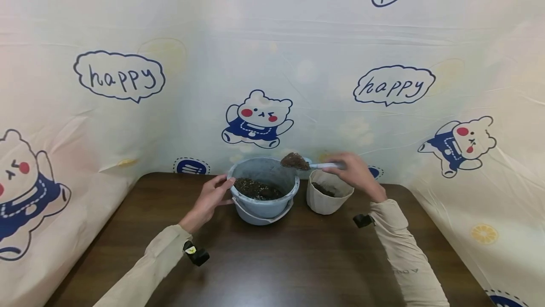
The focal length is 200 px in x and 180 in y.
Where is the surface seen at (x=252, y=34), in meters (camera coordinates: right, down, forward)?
(-0.057, -0.267, 0.405)

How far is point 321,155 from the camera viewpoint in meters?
0.672

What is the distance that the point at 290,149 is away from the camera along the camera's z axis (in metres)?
0.653

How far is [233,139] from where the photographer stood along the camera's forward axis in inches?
23.86

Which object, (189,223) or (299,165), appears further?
(299,165)

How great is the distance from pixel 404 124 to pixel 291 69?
0.384 metres

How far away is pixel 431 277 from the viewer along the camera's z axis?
35.4cm

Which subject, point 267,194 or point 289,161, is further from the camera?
point 267,194

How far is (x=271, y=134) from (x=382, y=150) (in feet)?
1.249

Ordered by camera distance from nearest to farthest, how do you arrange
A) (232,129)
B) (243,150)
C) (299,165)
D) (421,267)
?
1. (421,267)
2. (299,165)
3. (232,129)
4. (243,150)

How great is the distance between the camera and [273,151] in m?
0.654

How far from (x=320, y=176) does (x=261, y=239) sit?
0.297 m

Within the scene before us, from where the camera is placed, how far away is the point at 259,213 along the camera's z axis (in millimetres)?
531

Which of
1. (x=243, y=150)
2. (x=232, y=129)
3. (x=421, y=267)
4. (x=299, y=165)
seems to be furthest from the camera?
(x=243, y=150)

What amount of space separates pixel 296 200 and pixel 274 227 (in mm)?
155

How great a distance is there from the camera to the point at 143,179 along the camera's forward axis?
0.718m

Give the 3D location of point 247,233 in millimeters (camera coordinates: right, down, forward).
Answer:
(-92, 253, 570)

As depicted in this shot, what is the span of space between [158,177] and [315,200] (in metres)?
0.570

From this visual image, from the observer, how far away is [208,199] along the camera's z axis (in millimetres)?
427

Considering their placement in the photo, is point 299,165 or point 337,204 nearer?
point 299,165

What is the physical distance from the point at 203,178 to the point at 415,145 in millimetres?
746

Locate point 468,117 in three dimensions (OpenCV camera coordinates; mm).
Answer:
(550, -116, 583)

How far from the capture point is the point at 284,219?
61.9 centimetres
